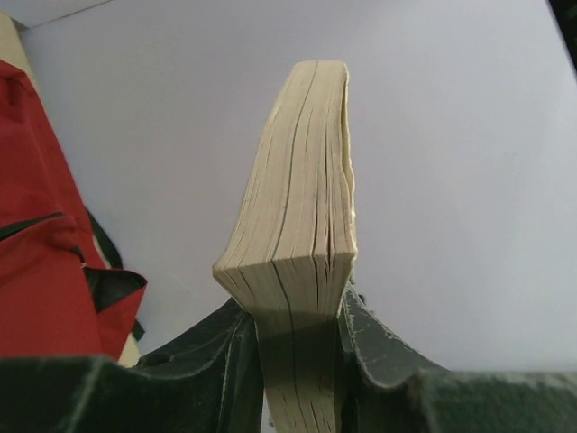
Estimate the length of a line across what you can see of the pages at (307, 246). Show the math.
True size ≈ 3.2 cm
Endpoints: (230, 240), (356, 251)
Apparent size = √((356 − 230)² + (251 − 240)²) = 126 px
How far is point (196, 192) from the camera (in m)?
0.722
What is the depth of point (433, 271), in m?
0.732
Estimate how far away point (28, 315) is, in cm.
38.3
